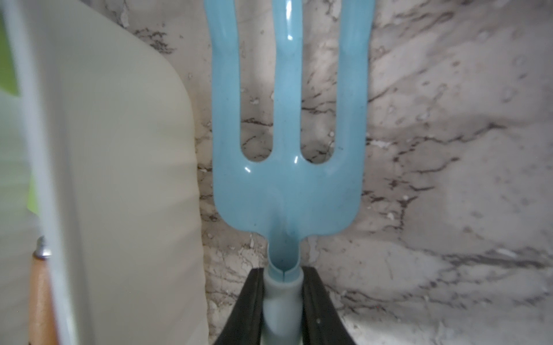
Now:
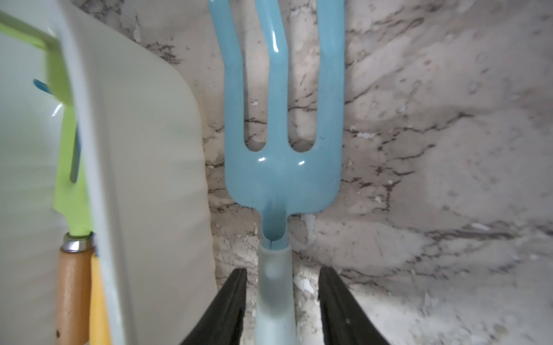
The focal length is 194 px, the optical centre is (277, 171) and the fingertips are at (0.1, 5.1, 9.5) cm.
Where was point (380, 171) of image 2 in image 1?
[395, 185]
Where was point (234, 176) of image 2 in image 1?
[227, 190]
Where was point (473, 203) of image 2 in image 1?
[499, 226]
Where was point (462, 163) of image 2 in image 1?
[490, 180]
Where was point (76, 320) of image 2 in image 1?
[49, 332]
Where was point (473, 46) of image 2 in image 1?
[510, 46]
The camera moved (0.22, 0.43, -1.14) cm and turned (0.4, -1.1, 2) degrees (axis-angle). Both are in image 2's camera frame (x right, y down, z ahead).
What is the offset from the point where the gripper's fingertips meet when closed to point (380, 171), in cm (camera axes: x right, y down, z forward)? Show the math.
Match in image 1: (395, 185)
Lens distortion: small
Corrected for the turn = (395, 185) rotated by (-0.4, 1.1, -2) degrees = (401, 182)
Parallax in x = 401 - 380 = 21 px
Pixels from centre = 401 - 277 = 124 px
Depth = (focal length × move right - pixels from centre × move ahead) / parallax = (194 × 0.22 - 124 × (-1.14)) / 21 = (42.68 - (-141.36)) / 21 = 184.04 / 21 = 8.8 cm
Right of the camera = (x - centre x) × depth / focal length = (380 - 277) × 8.8 / 194 = 4.7 cm
Down from the camera = (y - centre y) × depth / focal length = (171 - 171) × 8.8 / 194 = 0.0 cm
From the fingertips = (right, down, depth) - fingertips = (4.7, 0.0, 8.8) - (0.1, 5.1, 9.5) = (4.6, -5.1, -0.7) cm
Would closing now pinch that exact spot? no
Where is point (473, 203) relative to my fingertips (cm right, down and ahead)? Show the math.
Match in image 1: (499, 226)
Lens distortion: small
Corrected for the turn = (499, 226) rotated by (-0.4, 1.1, -2) degrees = (510, 221)
Parallax in x = 510 - 473 = 37 px
Pixels from centre = 510 - 277 = 233 px
Depth = (focal length × move right - pixels from centre × move ahead) / parallax = (194 × 0.22 - 233 × (-1.14)) / 37 = (42.68 - (-265.62)) / 37 = 308.3 / 37 = 8.3 cm
Right of the camera = (x - centre x) × depth / focal length = (473 - 277) × 8.3 / 194 = 8.4 cm
Down from the camera = (y - centre y) × depth / focal length = (203 - 171) × 8.3 / 194 = 1.4 cm
From the fingertips = (right, down, depth) - fingertips = (8.4, 1.4, 8.3) - (0.1, 5.1, 9.5) = (8.3, -3.7, -1.2) cm
Would closing now pinch that exact spot? no
